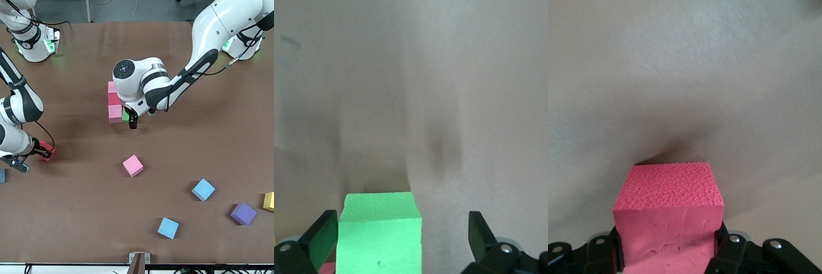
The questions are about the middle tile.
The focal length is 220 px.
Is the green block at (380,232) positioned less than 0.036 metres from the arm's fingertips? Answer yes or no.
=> yes
